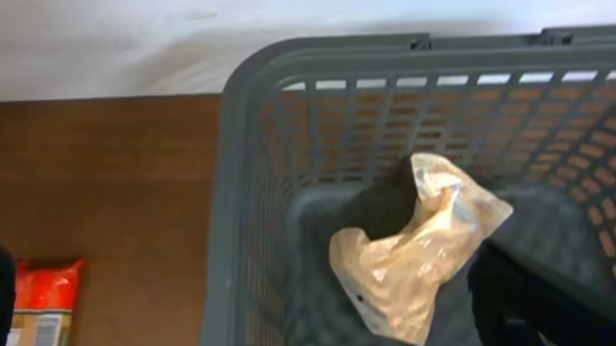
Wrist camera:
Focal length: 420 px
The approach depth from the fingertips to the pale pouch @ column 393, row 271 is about 25.7 centimeters.
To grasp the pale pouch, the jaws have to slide right.
